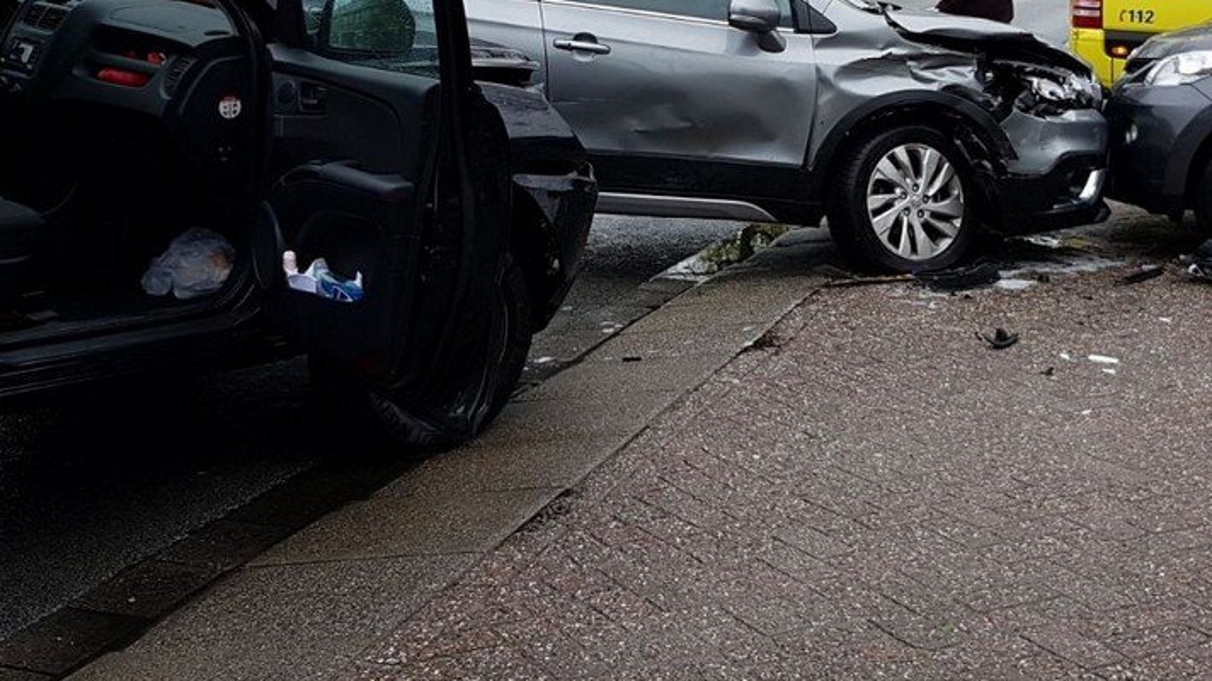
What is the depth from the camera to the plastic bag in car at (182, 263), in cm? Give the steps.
Opposite edges: (146, 268), (234, 268)
Physical span across the line of sight ≈ 24.7 cm
Span in pixels = 234 - 146 = 88 px
Focal length ≈ 1580 px
Distance = focal length · physical span / span in pixels = 1580 · 24.7 / 88 = 443.5 cm
